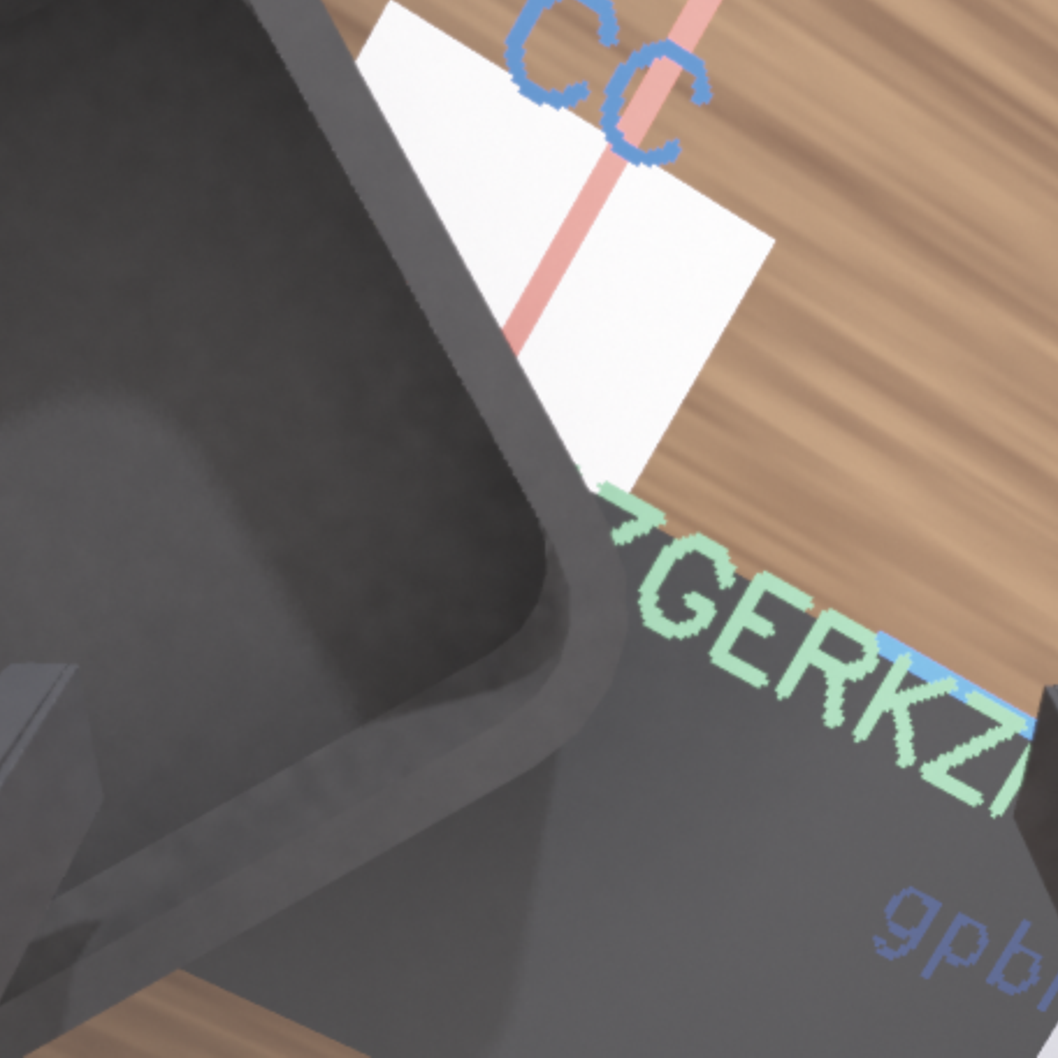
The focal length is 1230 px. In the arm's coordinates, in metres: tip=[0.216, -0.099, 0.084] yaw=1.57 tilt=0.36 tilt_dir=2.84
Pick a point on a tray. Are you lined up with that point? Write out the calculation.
Tray: at (54, 439)
Spot straight below the gripper: (554, 718)
Offset right in the image ≈ -0.052 m
Offset up in the image ≈ 0.023 m
Image right, in the arm's axes = (cos(yaw), sin(yaw)) = (cos(1.57), sin(1.57)) = (0.001, 1.000)
Image up, in the arm's axes = (-sin(yaw), cos(yaw)) = (-1.000, 0.001)
Move = offset right * image right + offset up * image up = -0.052 * (0.001, 1.000) + 0.023 * (-1.000, 0.001) = (-0.023, -0.052) m
Target = tip + move = (0.216, -0.099) + (-0.023, -0.052) = (0.193, -0.151) m
Distance to move = sqrt((-0.023)^2 + (-0.052)^2) = 0.057 m
Lined up (within 0.02 m)? 0.057 >= 0.02, so no
